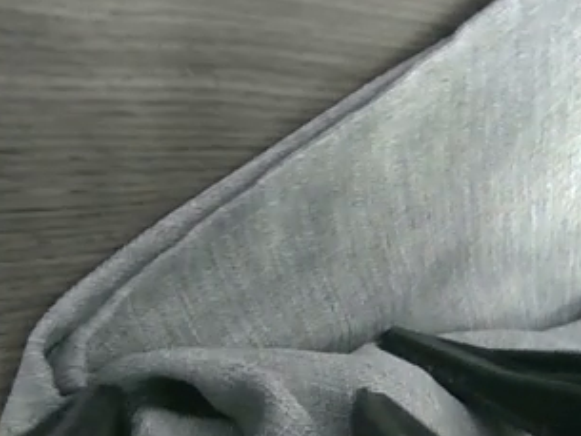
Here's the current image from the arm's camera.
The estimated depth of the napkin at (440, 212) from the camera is 19.9 centimetres.
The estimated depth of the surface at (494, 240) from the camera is 22.0 centimetres.
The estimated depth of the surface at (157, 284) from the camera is 14.9 centimetres.
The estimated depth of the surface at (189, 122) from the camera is 13.9 centimetres.
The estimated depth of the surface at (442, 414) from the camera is 17.5 centimetres.
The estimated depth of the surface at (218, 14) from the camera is 13.4 centimetres.
